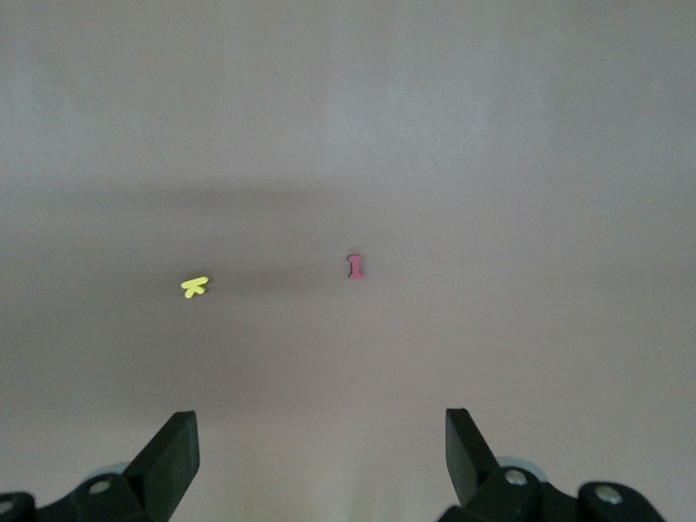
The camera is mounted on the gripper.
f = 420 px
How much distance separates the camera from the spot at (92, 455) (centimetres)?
approximately 58.6 centimetres
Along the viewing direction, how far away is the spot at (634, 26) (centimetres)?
approximately 47.4 centimetres
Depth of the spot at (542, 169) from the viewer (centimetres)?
approximately 51.1 centimetres
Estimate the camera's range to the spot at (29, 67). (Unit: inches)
approximately 18.2 inches
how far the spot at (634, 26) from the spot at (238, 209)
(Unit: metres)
approximately 0.503 metres
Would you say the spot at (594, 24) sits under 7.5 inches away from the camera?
nope
